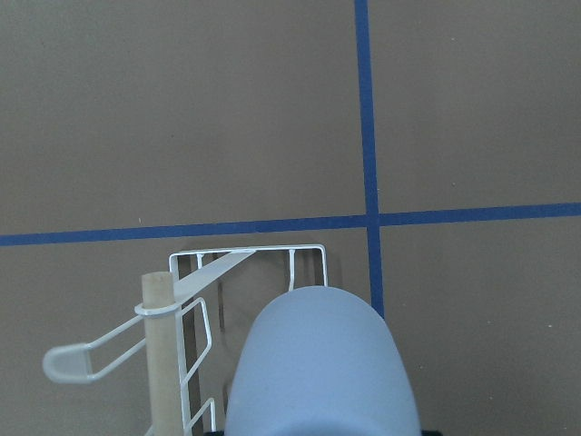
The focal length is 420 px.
Say which is more distant from the camera: the surface at (203, 209) or the surface at (299, 360).
Answer: The surface at (203, 209).
Tell me the distance from the viewpoint to the surface at (444, 35).
Answer: 32.3 cm.
Would you say the surface at (452, 251) sits under 70 cm away from the camera?
Answer: Yes.
the depth at the surface at (41, 373)?
Answer: 40.2 cm.
